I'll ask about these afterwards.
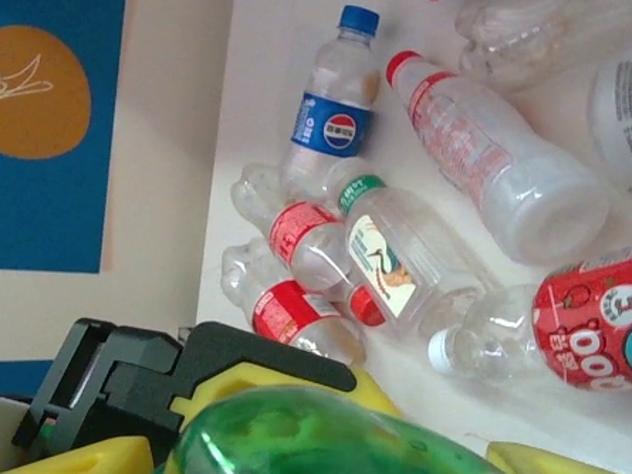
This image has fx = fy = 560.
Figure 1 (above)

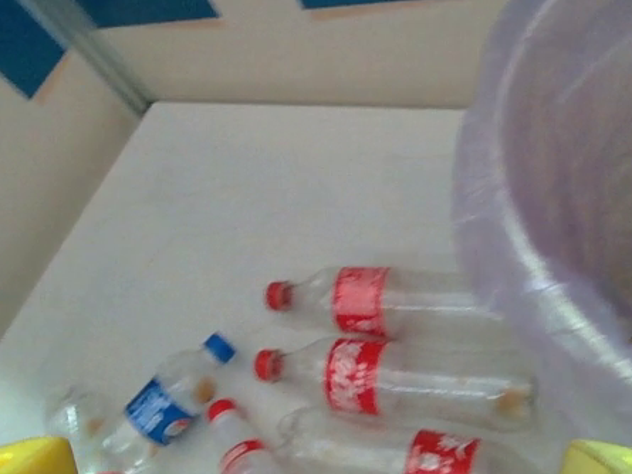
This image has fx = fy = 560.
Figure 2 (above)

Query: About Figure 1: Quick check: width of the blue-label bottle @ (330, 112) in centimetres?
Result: 5.7
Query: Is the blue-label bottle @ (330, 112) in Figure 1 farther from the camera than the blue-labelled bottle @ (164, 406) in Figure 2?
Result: no
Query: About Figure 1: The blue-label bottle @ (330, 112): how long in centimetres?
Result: 15.4
